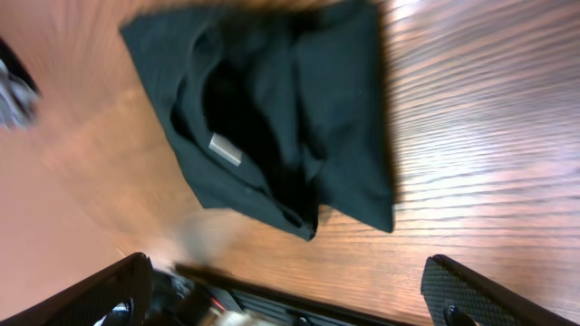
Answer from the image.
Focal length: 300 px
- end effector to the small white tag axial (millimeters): 114
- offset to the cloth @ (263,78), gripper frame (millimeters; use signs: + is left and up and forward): [17, 41, 126]
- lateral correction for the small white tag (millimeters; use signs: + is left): 46
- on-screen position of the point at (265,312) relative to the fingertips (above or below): below
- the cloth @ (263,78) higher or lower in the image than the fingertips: higher
